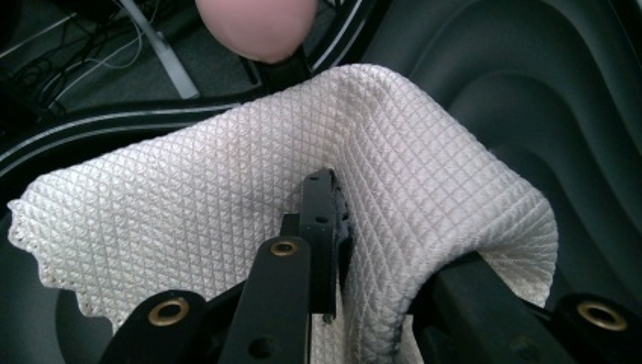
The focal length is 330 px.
> Quick one: how much further out is the spot at pixel (249,181) than the spot at pixel (479,232)? I need it in cm.
Something like 5.6 centimeters.
> Quick one: how much further out is the spot at pixel (200,44) than the spot at pixel (164,235)? I need it in cm.
Something like 134.9 centimeters.
> Quick one: how much further out is the spot at pixel (124,202) than the spot at pixel (418,150)? I need it in cm.
Something like 2.8 centimeters.
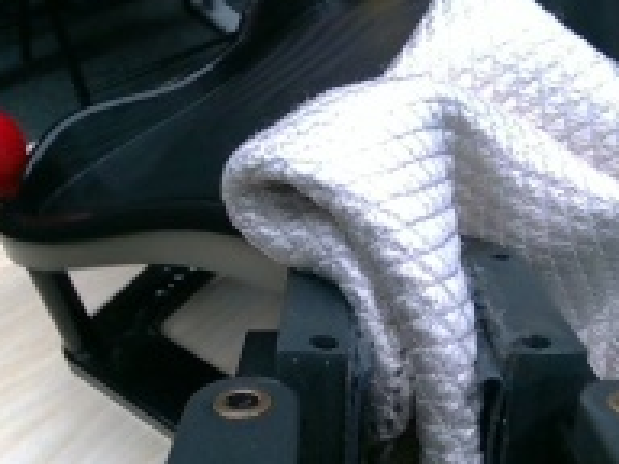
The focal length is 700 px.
> Quick one: how much further out is the spot at pixel (256,98) than the spot at pixel (314,278)? I need it in cm.
Something like 25.2 centimeters.
> Quick one: how much further out is the spot at pixel (37,117) than the spot at pixel (581,175)? I need it in cm.
Something like 157.5 centimeters.
> Quick one: how much further out is the spot at pixel (88,304) than the spot at pixel (456,56)? I need it in cm.
Something like 29.4 centimeters.
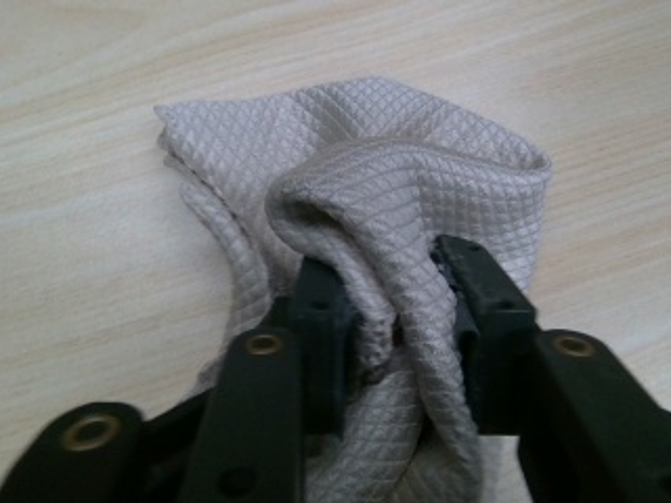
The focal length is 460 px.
> Quick one: how much further out is the spot at pixel (533,34) than the spot at pixel (372,472)? I need it in cm.
Something like 5.0 centimeters.
